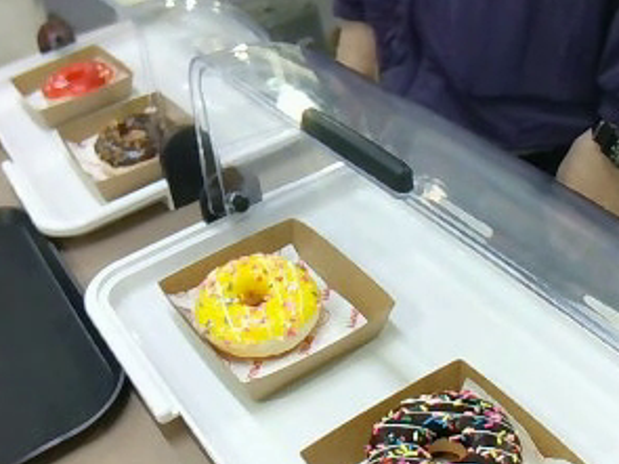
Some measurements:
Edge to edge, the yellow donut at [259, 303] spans 0.092 metres.
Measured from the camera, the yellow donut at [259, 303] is 0.560 metres away.
